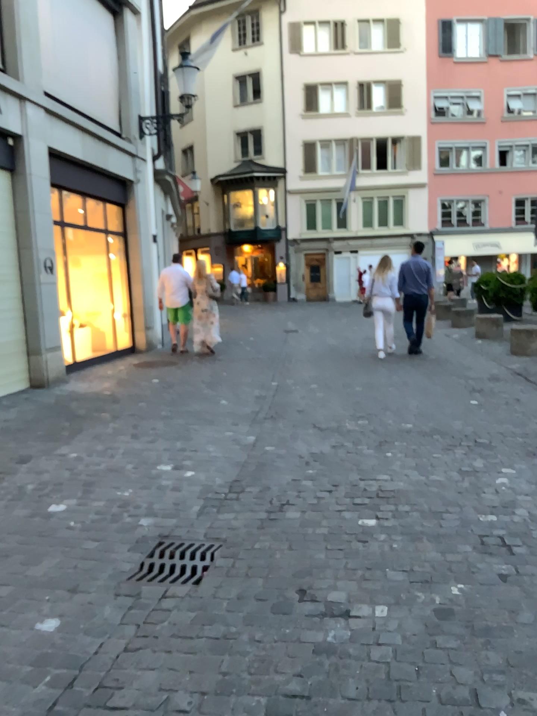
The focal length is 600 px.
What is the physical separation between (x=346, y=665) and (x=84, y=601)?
3.92 ft

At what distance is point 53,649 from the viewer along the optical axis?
2.28 m

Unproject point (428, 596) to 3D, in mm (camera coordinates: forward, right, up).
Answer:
(2502, 668, -1021)

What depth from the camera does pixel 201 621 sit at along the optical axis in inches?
95.4

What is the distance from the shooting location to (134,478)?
4.18 meters

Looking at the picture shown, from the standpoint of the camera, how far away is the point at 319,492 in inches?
149

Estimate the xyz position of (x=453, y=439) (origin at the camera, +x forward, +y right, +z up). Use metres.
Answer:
(4.73, 1.46, -0.70)

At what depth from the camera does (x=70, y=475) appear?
4.22m

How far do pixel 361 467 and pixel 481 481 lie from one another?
2.66 feet

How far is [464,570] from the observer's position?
8.84 ft

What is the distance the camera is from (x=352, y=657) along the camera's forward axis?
2123 millimetres

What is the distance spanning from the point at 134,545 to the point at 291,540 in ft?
2.70

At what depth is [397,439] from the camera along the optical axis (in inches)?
190

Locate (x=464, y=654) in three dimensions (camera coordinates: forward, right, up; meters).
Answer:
(2.11, 0.69, -1.07)

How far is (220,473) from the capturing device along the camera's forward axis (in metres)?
4.28

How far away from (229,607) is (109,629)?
49 cm
